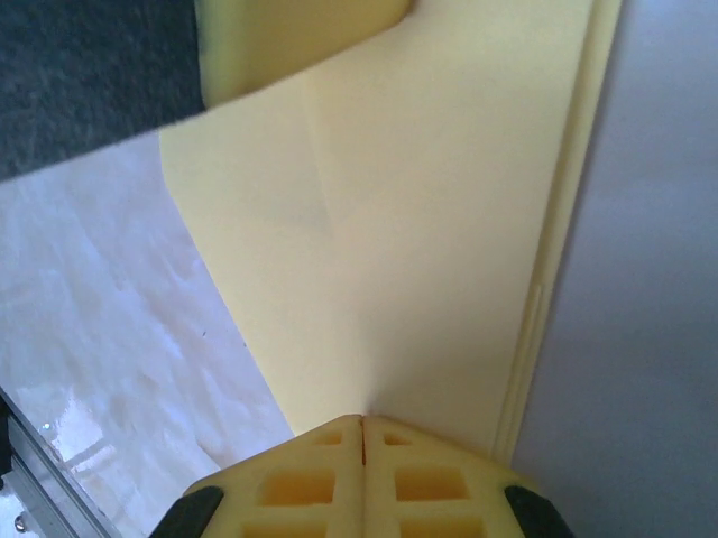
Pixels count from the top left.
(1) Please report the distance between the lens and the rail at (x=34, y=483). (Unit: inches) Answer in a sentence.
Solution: Seen from the camera, the rail at (x=34, y=483) lies at a depth of 9.6 inches.
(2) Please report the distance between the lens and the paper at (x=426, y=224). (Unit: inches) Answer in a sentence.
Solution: Seen from the camera, the paper at (x=426, y=224) lies at a depth of 3.0 inches.
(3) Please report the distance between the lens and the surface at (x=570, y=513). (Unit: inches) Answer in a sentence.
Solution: Seen from the camera, the surface at (x=570, y=513) lies at a depth of 2.9 inches.
